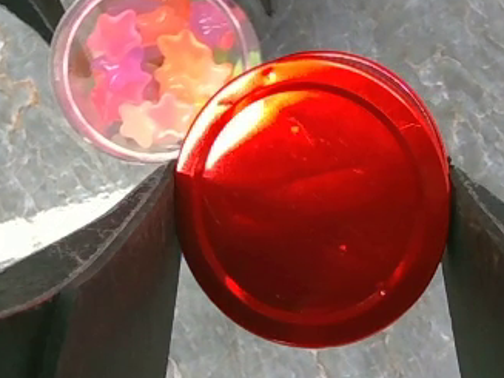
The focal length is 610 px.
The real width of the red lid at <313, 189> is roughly 6.0 centimeters.
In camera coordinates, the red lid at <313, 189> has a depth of 13.4 centimeters.
